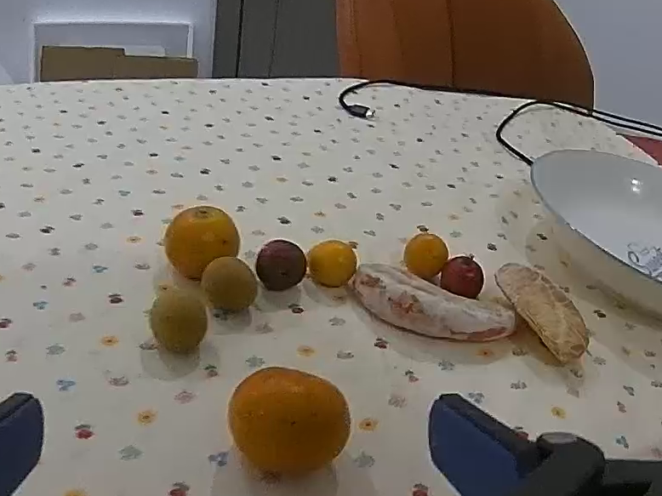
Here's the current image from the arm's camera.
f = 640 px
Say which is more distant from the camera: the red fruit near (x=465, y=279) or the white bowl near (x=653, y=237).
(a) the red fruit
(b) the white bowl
(b)
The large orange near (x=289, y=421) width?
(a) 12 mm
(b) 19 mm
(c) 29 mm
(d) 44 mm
(d)
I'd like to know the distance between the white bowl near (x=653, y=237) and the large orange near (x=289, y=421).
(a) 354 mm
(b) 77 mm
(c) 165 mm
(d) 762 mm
(a)
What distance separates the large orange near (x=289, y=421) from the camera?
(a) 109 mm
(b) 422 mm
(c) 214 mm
(c)
